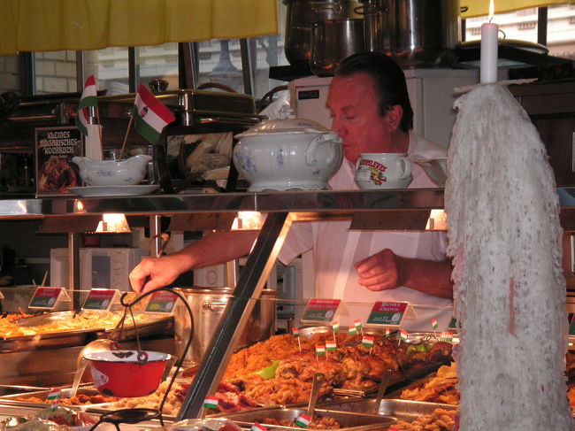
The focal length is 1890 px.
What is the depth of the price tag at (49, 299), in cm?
442.0
